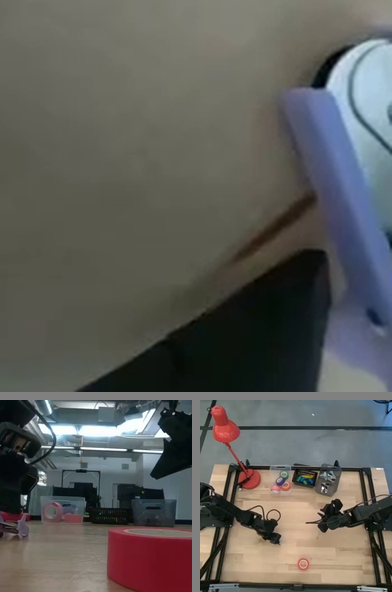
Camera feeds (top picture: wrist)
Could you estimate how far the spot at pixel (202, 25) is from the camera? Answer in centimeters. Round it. Its depth is about 9 centimeters.
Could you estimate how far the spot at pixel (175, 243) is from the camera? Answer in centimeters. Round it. Its depth is about 10 centimeters.
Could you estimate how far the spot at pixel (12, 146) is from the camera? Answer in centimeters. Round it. Its depth is about 9 centimeters.
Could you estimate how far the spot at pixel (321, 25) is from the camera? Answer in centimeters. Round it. Its depth is about 9 centimeters.
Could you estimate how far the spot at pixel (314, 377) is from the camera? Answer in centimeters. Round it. Its depth is about 10 centimeters.
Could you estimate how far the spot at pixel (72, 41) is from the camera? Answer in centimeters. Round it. Its depth is about 8 centimeters.
